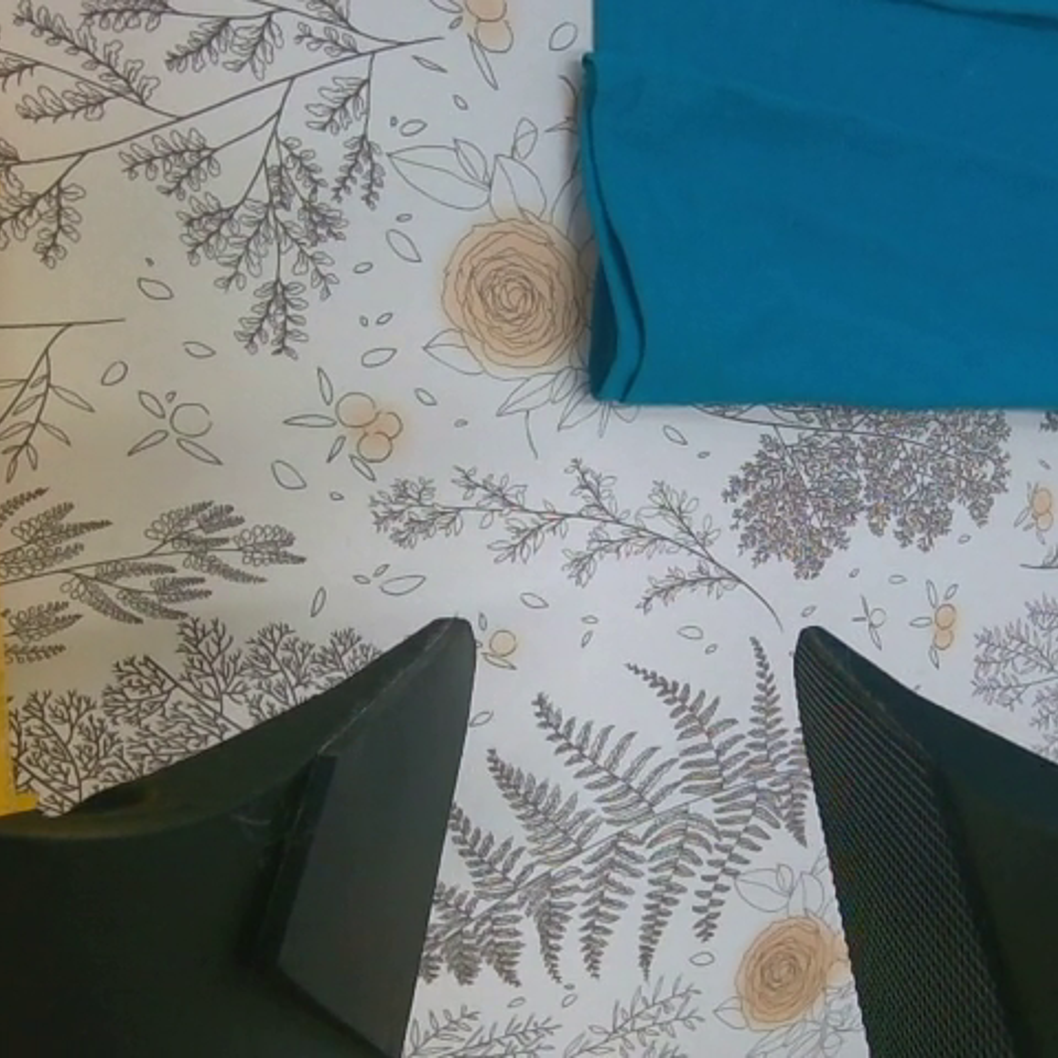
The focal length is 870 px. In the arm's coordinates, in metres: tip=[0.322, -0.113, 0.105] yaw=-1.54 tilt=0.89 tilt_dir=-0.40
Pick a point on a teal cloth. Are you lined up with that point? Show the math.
Teal cloth: pixel (944, 203)
Where the gripper would land if lowered vertically: (472, 575)
Error right in the image ≈ 0.155 m
Error up in the image ≈ 0.115 m
Image right, in the arm's axes = (cos(yaw), sin(yaw)) = (cos(-1.54), sin(-1.54)) = (0.031, -1.000)
Image up, in the arm's axes = (-sin(yaw), cos(yaw)) = (1.000, 0.031)
Move = error right · image right + error up · image up = 0.155 · (0.031, -1.000) + 0.115 · (1.000, 0.031) = (0.120, -0.151) m
Goal = tip + move = (0.322, -0.113) + (0.120, -0.151) = (0.442, -0.264) m
Distance to move = √(0.120² + (-0.151)²) = 0.193 m
Lined up (within 0.02 m)? 0.193 ≥ 0.02, so no
